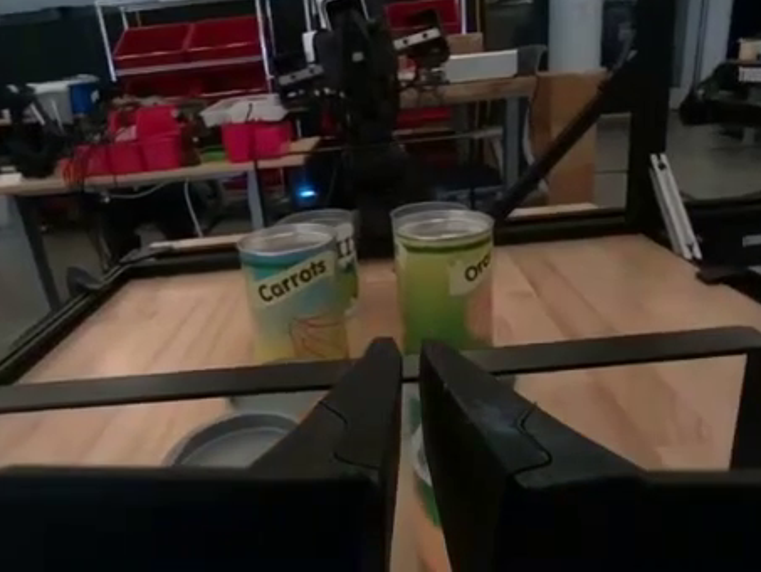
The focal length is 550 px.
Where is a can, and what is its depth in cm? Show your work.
Location: (289, 251)
Edge pixels: (250, 298), (336, 288)
Apparent size = √((336 - 250)² + (298 - 288)²) = 87 px
Physical size ≈ 5.6 cm
Depth = focal length × physical size / apparent size = 550 × 5.6 / 87 = 35.4 cm
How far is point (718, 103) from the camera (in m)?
0.883
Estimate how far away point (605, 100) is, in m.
0.704
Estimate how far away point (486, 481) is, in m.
0.068
